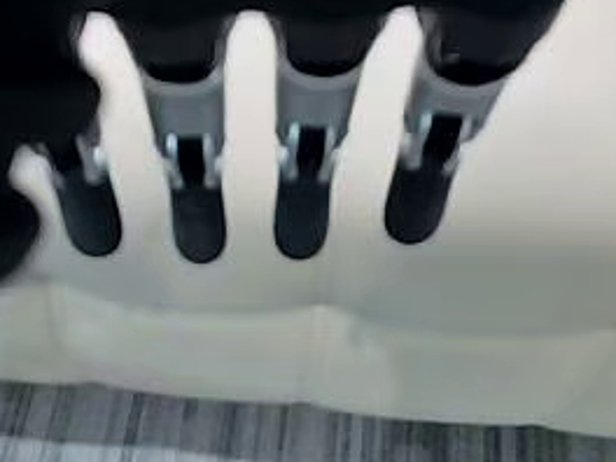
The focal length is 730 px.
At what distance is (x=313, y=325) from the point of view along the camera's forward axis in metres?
0.436

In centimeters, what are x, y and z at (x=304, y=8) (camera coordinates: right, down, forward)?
(-0.1, -2.2, 8.0)

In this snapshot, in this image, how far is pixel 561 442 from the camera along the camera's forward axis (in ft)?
2.215

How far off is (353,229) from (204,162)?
0.650ft

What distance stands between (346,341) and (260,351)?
6.0cm

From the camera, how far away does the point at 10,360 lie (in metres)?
0.550

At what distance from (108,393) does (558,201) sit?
47.0 cm

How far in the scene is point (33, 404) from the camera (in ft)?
2.146

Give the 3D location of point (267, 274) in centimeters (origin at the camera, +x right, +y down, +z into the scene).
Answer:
(-2.2, 2.3, 39.5)

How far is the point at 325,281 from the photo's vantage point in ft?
1.281

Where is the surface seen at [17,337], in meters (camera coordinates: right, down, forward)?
(-0.206, 0.074, 0.505)

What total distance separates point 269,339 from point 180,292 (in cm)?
6.8

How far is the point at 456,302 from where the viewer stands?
1.288 ft

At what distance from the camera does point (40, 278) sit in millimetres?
435

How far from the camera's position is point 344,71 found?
0.135m

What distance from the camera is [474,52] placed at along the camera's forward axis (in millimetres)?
107

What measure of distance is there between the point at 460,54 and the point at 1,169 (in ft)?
0.235
